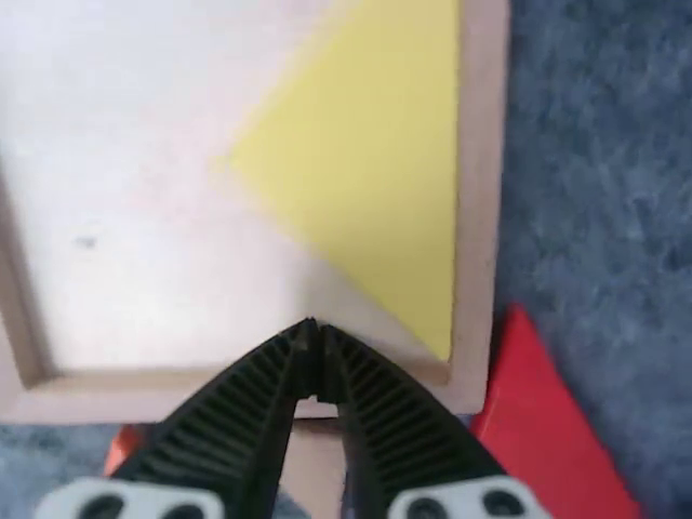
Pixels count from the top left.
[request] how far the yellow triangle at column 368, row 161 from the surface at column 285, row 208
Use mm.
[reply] It comes to 21 millimeters.
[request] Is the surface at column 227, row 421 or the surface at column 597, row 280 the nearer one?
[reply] Going with the surface at column 227, row 421.
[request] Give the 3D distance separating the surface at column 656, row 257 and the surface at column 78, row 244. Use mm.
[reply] Around 131 millimeters, point to point.
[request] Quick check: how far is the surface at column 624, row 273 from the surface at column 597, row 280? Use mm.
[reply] Straight line: 6 millimeters.
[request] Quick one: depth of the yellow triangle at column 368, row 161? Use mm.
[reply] I'd say 106 millimeters.
